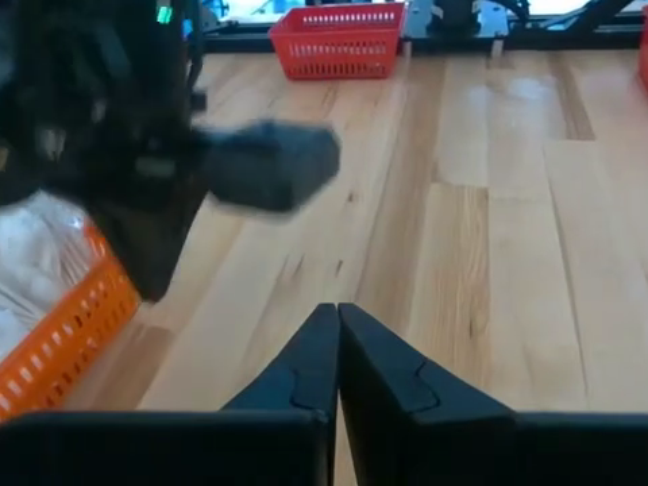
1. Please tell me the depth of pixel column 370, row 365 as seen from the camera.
7.4 centimeters
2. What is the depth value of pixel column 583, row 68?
49.1 centimeters
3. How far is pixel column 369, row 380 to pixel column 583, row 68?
54.4 centimeters
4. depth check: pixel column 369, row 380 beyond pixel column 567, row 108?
no
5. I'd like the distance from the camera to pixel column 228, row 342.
25.4 centimeters
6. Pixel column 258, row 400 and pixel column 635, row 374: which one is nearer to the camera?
pixel column 258, row 400
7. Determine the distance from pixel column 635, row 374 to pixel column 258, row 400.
23.4 centimeters
